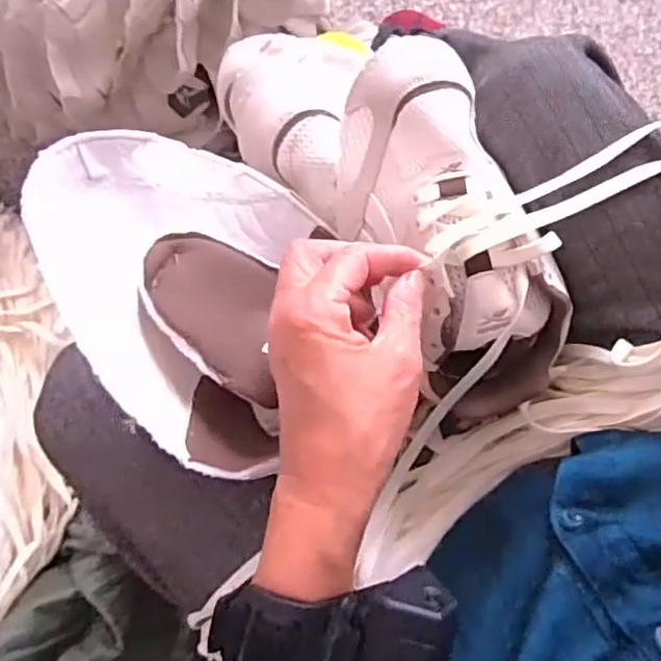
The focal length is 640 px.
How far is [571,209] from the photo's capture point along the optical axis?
0.347 metres

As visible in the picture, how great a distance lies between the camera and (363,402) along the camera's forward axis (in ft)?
0.931

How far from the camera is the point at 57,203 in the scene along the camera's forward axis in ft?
1.072

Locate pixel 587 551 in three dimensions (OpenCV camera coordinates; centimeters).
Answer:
(12.8, 10.6, 31.0)

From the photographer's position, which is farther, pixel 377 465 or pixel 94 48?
pixel 94 48

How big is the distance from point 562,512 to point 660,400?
3.45 inches

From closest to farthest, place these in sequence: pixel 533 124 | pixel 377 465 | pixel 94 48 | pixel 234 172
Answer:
pixel 377 465 < pixel 533 124 < pixel 234 172 < pixel 94 48

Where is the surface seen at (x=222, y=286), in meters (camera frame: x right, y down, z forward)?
(-0.055, -0.028, 0.377)

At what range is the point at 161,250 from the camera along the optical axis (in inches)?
14.56

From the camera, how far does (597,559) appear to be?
306 mm

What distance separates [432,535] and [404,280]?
0.190m

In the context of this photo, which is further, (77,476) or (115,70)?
(115,70)

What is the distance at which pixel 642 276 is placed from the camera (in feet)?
1.138

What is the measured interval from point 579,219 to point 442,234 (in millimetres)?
86

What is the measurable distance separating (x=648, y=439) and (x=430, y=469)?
14.3cm

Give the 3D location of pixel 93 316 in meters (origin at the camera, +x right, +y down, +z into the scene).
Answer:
(-0.106, -0.010, 0.330)

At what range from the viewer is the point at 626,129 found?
0.339m

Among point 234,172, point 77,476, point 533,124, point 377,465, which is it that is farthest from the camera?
point 77,476

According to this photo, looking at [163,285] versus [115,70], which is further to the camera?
[115,70]

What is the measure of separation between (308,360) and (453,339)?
0.348ft

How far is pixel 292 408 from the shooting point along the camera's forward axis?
0.987 feet

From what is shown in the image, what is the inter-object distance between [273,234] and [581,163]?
7.61 inches

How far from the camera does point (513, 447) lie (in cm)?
42.0
